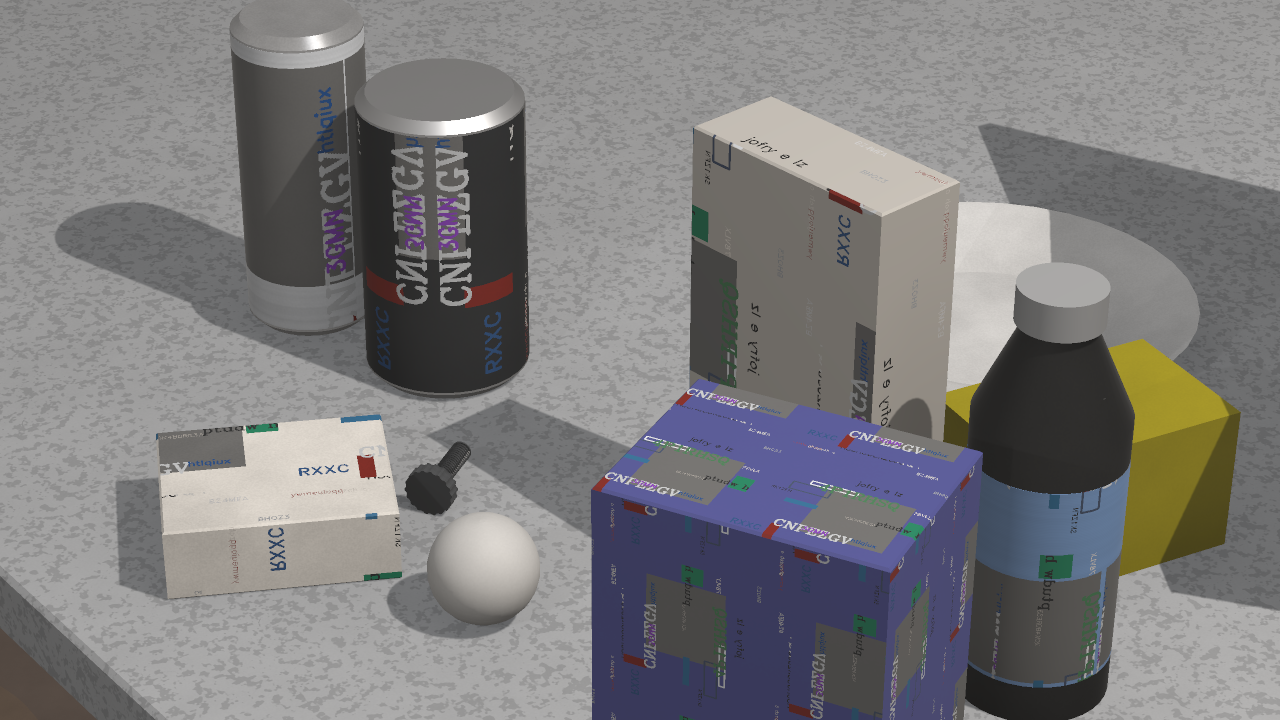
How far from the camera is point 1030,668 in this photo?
3.232ft

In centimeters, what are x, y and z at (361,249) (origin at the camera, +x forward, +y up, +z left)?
(117.1, 4.4, 11.0)

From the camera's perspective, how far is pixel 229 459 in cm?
108.5

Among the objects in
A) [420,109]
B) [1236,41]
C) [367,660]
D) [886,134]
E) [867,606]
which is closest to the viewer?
[867,606]

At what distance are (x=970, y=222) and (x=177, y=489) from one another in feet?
1.28

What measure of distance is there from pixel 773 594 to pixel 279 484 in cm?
31.6

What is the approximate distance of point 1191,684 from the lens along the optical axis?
1.02 m

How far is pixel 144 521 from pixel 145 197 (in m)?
0.27

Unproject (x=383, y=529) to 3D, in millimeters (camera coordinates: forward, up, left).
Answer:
(1057, -61, 92)

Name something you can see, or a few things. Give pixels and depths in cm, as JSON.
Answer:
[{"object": "box", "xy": [277, 506], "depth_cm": 105.7}, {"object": "bolt", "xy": [437, 481], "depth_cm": 109.7}]

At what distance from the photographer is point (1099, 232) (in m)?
1.27

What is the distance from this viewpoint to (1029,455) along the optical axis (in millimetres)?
945

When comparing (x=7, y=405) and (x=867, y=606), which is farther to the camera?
(x=7, y=405)

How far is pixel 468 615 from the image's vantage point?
40.47 inches

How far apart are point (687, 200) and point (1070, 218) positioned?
0.17 metres

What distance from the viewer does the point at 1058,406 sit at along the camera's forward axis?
941 mm

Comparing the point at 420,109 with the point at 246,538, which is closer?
the point at 246,538

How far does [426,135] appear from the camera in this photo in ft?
3.66
